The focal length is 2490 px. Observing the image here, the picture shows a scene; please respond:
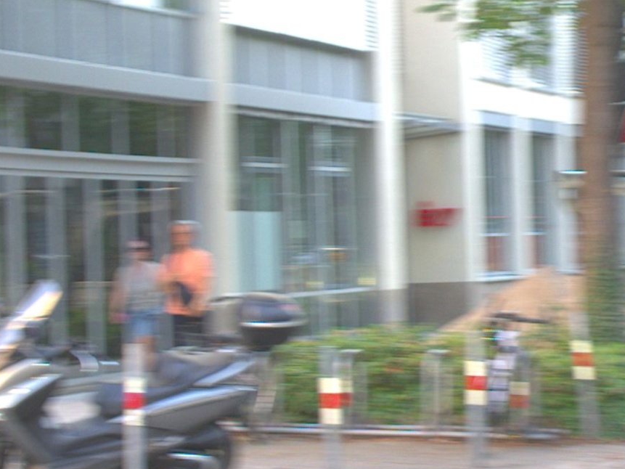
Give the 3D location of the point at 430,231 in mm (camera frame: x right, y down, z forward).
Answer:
(1837, -34, 38641)

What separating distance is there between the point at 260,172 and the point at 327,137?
2.86m

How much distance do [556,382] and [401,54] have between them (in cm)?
1548

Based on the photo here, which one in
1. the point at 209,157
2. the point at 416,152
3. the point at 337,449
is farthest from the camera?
the point at 416,152

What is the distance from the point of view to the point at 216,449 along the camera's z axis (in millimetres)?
15827

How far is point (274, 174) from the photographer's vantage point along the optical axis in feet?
112

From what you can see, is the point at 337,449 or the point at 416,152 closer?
the point at 337,449

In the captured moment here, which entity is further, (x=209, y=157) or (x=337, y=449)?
(x=209, y=157)

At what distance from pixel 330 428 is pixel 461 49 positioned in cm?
1979

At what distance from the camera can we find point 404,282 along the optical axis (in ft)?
112

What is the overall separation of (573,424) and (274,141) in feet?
49.8

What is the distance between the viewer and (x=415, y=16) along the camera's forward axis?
114ft

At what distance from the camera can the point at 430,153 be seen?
1523 inches

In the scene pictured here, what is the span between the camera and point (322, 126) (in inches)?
1347

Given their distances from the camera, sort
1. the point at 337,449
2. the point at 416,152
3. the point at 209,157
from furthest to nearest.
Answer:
the point at 416,152 > the point at 209,157 > the point at 337,449

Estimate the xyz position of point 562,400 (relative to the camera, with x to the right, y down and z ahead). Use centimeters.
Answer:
(195, 129, 1940)

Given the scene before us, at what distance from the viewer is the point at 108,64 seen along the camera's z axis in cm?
2497

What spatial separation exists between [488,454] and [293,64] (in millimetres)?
13395

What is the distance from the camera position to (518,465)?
17258mm

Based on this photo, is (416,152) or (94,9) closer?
(94,9)

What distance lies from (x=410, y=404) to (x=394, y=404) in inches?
5.4

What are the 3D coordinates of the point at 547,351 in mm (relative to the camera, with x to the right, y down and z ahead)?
(1788, 884, 18854)

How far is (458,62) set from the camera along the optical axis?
3850 cm
